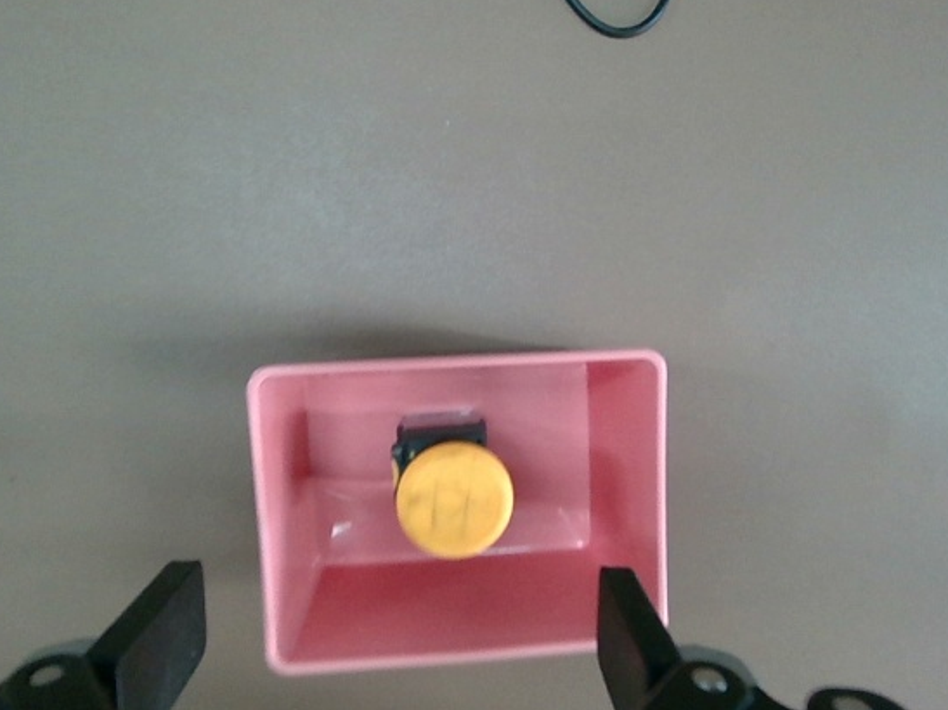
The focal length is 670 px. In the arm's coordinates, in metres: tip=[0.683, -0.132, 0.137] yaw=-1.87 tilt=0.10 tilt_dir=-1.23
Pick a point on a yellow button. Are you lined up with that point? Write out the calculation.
Yellow button: at (454, 497)
Spot straight below the gripper: (403, 510)
Error right in the image ~ 0.017 m
Error up in the image ~ 0.003 m
Image right, in the arm's axes = (cos(yaw), sin(yaw)) = (cos(-1.87), sin(-1.87)) = (-0.295, -0.956)
Image up, in the arm's axes = (-sin(yaw), cos(yaw)) = (0.956, -0.295)
Move = error right * image right + error up * image up = 0.017 * (-0.295, -0.956) + 0.003 * (0.956, -0.295) = (-0.002, -0.017) m
Goal = tip + move = (0.683, -0.132) + (-0.002, -0.017) = (0.681, -0.149) m
Length of the move = sqrt((-0.002)**2 + (-0.017)**2) = 0.017 m
Lined up (within 0.02 m)? 0.017 < 0.02, so yes
